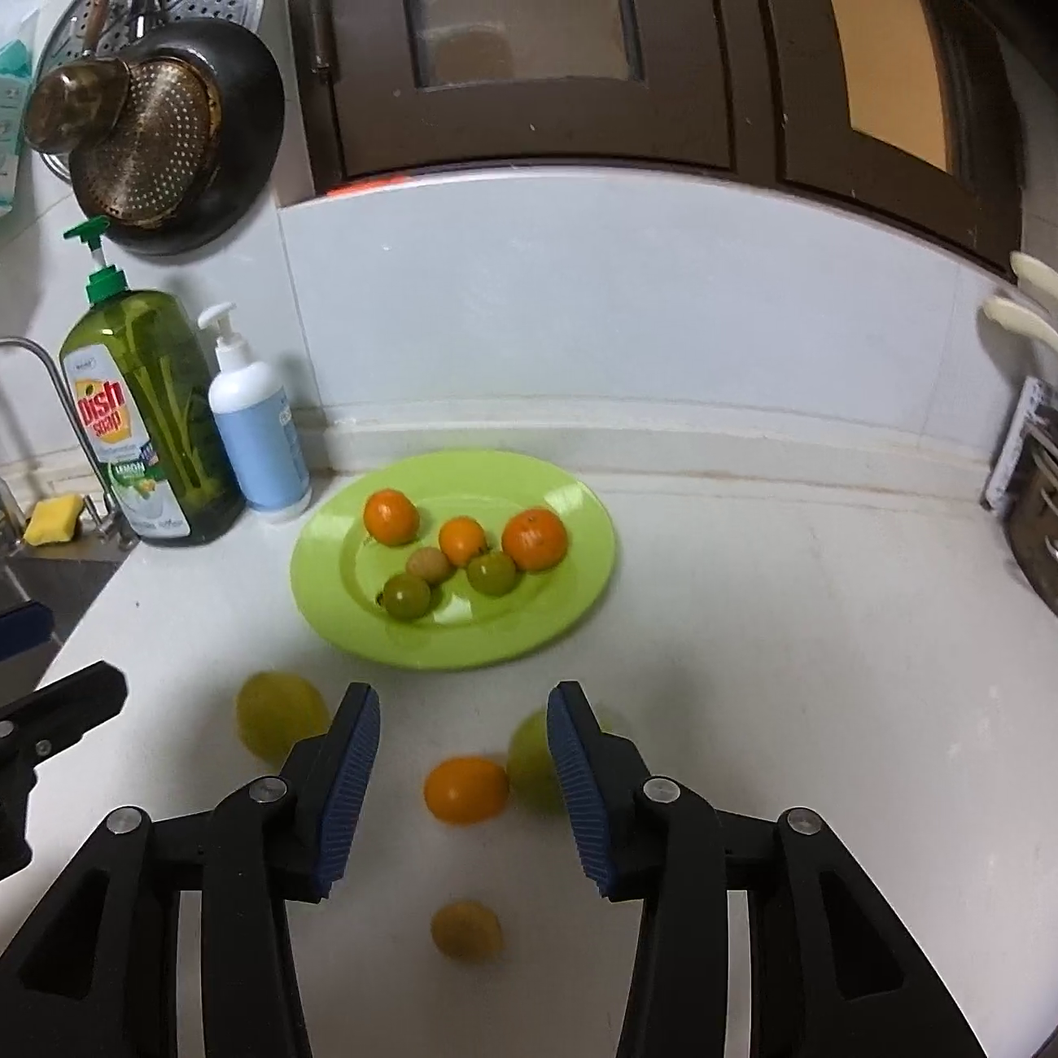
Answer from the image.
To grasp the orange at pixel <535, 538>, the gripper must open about 4 cm.
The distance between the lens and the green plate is 34 cm.
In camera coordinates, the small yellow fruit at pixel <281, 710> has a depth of 22 cm.
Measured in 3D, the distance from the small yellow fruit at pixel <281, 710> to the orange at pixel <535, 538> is 18 cm.
